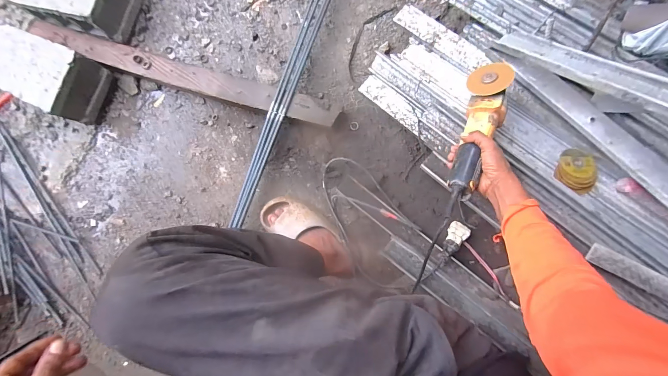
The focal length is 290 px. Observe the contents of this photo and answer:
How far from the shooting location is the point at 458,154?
566 mm

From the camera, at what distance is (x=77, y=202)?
913 millimetres

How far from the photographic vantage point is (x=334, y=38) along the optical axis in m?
0.83

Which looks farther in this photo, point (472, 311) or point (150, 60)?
point (150, 60)

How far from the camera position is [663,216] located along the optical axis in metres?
0.58

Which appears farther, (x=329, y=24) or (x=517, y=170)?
(x=329, y=24)

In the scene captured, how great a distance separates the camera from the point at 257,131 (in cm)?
81.6

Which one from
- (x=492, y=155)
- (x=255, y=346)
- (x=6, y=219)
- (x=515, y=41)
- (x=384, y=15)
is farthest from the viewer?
(x=6, y=219)

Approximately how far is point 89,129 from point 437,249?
111.1cm

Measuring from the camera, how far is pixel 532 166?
617 mm

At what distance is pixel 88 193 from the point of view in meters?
0.91

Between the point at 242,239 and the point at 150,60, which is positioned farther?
the point at 150,60

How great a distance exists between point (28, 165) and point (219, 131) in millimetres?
661

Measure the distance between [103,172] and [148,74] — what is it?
0.34 meters

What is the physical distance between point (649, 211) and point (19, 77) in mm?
1604

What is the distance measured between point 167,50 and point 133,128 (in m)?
0.27

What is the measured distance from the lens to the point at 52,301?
0.88 metres

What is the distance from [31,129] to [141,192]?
0.47 metres

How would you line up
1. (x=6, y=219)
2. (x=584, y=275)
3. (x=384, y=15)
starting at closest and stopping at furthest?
(x=584, y=275)
(x=384, y=15)
(x=6, y=219)

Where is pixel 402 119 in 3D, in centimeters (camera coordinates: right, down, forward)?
(16.9, -16.9, 70.9)

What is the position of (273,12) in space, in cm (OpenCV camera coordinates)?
(-18.3, -53.1, 87.0)

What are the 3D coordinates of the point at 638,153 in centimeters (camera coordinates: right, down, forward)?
(57.7, -6.6, 54.4)

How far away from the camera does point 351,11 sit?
83.1 cm
